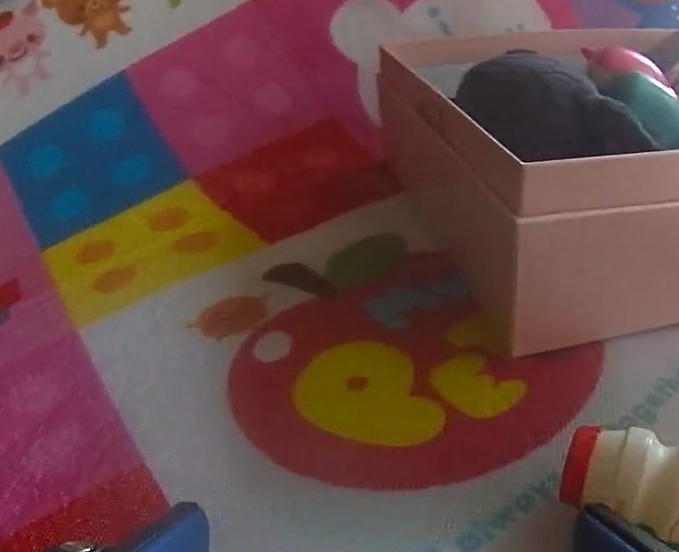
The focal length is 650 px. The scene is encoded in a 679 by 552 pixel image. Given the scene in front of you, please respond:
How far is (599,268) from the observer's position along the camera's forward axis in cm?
19.8

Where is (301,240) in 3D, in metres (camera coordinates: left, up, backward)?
(0.018, 0.017, -0.304)

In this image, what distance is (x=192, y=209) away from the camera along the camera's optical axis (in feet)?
1.148

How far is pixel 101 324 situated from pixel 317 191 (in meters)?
0.137

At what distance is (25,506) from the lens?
0.180 metres

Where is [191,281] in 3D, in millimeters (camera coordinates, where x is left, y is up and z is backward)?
(66, -2, -286)

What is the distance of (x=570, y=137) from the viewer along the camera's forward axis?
249mm

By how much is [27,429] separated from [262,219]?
0.160 metres

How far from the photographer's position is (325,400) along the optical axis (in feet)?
0.679

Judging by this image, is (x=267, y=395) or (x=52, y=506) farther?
(x=267, y=395)

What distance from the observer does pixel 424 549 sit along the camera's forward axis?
0.506ft

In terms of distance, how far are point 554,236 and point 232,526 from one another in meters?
0.125

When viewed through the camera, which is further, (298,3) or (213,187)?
(298,3)

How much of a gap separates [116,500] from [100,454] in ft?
0.077

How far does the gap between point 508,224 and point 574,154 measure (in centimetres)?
7.8

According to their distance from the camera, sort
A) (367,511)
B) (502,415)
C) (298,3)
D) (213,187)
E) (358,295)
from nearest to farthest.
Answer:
(367,511)
(502,415)
(358,295)
(213,187)
(298,3)

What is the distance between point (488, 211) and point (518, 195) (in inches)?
0.97

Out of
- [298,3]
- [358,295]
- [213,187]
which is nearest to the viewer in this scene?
[358,295]

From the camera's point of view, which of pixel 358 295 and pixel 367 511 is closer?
pixel 367 511

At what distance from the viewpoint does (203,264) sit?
297 mm

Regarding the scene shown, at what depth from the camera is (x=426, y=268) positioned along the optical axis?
0.268m

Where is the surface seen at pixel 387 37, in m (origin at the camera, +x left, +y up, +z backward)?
(-0.029, 0.159, -0.415)

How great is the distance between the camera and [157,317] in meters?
0.263
